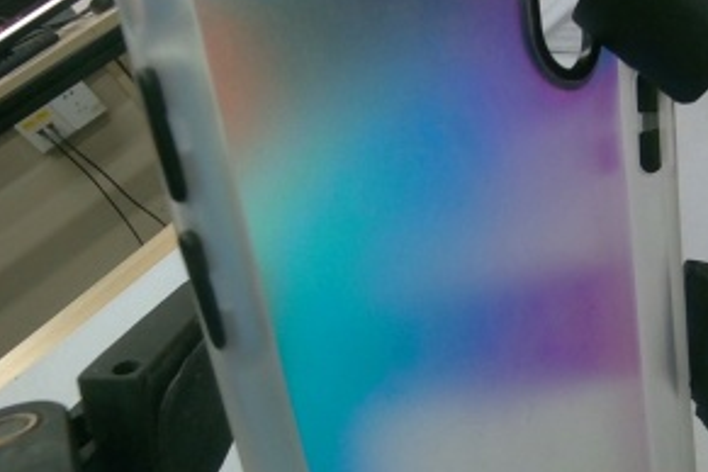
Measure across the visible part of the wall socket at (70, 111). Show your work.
Actual span ≈ 16.9 cm
Opposite edges: (27, 140), (94, 95)
Span in pixels = √((94 − 27)² + (140 − 95)²) = 81 px
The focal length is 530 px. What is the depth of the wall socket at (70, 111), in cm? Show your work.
Depth = focal length × actual span / span in pixels = 530 × 16.9 / 81 = 110.6 cm
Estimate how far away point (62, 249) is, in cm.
123.5
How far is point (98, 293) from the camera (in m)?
0.411
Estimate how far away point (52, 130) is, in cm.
115.6
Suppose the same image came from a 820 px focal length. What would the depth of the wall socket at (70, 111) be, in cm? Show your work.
Depth = focal length × actual span / span in pixels = 820 × 16.9 / 81 = 171.1 cm
